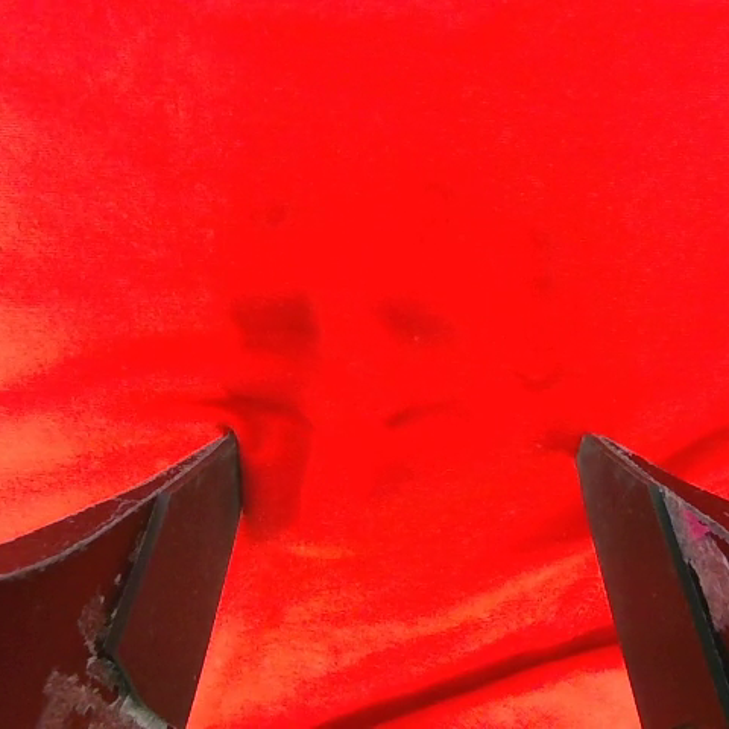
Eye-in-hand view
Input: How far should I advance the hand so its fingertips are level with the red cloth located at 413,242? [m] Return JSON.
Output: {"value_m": 0.03}
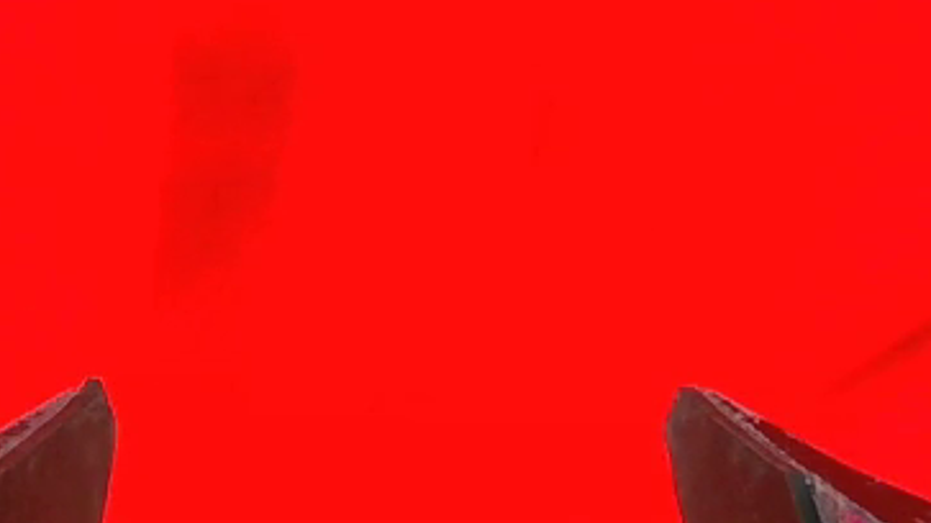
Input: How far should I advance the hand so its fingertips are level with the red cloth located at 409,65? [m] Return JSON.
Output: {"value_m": 0.05}
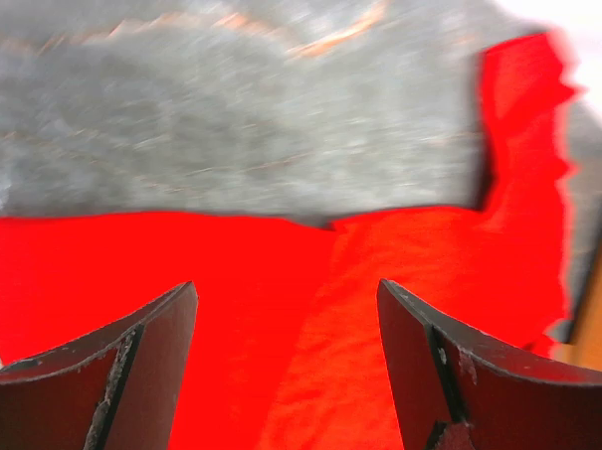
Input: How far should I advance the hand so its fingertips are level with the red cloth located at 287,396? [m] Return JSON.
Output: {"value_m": 0.01}
